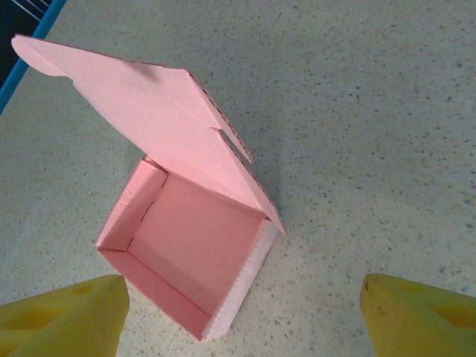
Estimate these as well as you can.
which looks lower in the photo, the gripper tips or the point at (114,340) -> The point at (114,340).
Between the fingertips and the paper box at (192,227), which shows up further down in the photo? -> The fingertips.
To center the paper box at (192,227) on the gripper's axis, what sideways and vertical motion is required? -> 2.0 in left, 3.9 in down.
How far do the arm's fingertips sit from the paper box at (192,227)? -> 8.2 in.
